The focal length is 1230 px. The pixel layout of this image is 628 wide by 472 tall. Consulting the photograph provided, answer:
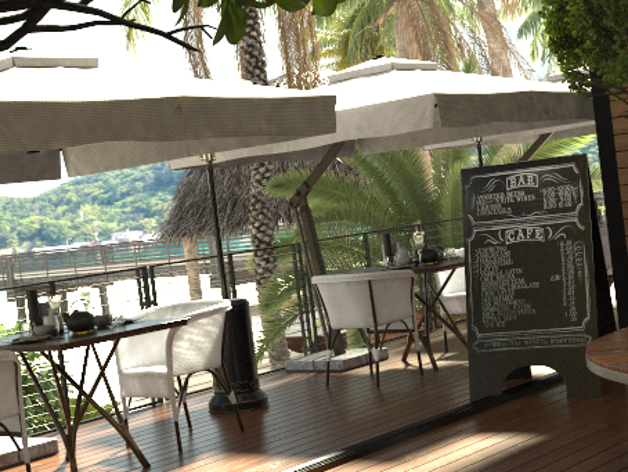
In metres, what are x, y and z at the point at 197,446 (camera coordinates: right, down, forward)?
(-0.66, 1.19, 6.93)

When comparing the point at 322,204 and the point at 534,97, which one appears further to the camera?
the point at 322,204

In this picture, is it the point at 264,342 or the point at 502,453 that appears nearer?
the point at 502,453

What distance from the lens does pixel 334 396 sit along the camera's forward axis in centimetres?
820

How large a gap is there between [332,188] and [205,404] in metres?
7.89

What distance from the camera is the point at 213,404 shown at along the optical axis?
8.03 m

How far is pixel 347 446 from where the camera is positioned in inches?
255

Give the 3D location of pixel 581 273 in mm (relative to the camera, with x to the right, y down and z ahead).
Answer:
(1556, 218, 7325)

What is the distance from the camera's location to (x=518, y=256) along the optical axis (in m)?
7.50

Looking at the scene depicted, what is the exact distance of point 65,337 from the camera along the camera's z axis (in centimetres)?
635

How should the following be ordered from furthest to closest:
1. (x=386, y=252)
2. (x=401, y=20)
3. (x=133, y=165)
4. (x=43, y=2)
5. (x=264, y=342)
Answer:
(x=401, y=20)
(x=264, y=342)
(x=386, y=252)
(x=133, y=165)
(x=43, y=2)

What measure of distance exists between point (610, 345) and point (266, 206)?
11.1m

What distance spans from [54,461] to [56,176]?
215 centimetres

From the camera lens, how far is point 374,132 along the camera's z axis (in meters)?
7.86

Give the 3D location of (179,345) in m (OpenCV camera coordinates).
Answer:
(-0.76, 0.62, 6.89)

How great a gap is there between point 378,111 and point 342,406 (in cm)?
188

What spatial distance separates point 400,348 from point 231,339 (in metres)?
2.72

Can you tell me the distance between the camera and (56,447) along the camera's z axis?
23.5ft

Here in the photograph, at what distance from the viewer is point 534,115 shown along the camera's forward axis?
849 centimetres

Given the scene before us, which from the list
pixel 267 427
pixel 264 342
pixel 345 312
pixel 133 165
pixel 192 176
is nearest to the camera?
pixel 267 427

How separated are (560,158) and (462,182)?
2.01 feet

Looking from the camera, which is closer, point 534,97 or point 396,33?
point 534,97

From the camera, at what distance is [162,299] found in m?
59.2
